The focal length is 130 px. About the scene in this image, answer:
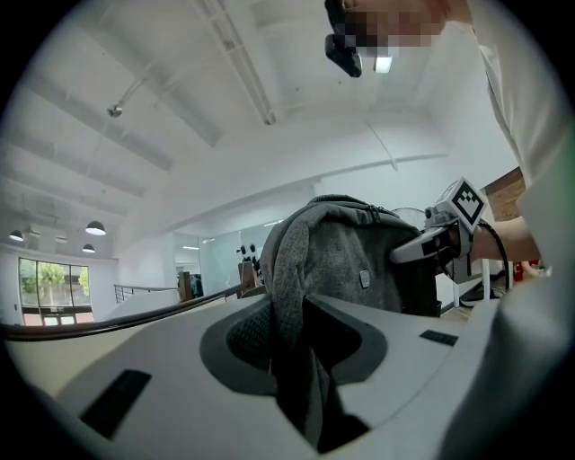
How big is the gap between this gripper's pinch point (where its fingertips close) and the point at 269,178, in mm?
1885

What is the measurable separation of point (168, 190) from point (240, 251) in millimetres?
2516

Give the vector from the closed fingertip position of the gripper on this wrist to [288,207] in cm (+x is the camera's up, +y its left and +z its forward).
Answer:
(63.8, 3.0, 372.1)

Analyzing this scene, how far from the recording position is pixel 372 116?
165.2cm

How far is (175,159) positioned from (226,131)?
4.836 feet

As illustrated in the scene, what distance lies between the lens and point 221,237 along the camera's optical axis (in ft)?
13.953

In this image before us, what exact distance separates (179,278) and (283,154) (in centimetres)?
284.9

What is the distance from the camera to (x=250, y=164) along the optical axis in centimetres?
194.0

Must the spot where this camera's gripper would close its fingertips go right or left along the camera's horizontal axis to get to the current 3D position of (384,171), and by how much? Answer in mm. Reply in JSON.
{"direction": "right", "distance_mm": 1255}

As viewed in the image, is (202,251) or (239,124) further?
(202,251)

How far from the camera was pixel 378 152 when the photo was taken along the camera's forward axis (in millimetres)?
1540

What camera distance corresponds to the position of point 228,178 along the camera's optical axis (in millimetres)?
1991

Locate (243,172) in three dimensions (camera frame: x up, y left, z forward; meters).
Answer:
(0.868, 0.701, 1.940)

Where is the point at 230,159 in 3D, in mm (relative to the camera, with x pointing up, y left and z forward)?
(1181, 1010, 2068)

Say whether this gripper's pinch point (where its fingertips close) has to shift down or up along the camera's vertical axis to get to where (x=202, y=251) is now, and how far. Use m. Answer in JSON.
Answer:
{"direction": "down", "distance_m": 0.677}

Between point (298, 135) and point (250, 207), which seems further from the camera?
point (250, 207)

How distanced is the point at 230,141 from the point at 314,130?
1524 mm

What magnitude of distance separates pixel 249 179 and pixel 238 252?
2768 mm

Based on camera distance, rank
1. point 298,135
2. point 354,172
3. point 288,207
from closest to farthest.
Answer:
point 354,172
point 298,135
point 288,207

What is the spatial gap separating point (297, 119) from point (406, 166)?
6.033ft

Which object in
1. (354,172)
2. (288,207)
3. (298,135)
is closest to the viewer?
(354,172)

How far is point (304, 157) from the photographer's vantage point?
5.759ft

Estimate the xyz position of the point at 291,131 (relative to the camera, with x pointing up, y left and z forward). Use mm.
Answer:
(1546, -30, 1896)

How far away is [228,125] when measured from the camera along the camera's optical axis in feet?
6.606

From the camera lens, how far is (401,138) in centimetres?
149.3

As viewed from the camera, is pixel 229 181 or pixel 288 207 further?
pixel 288 207

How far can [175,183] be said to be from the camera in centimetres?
239.1
